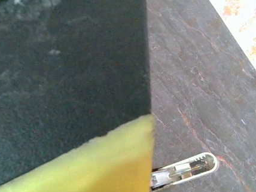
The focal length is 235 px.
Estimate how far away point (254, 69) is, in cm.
56.3
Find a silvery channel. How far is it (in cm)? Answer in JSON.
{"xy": [187, 169], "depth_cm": 26.6}
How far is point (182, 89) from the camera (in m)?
0.40
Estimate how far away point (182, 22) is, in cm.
53.0
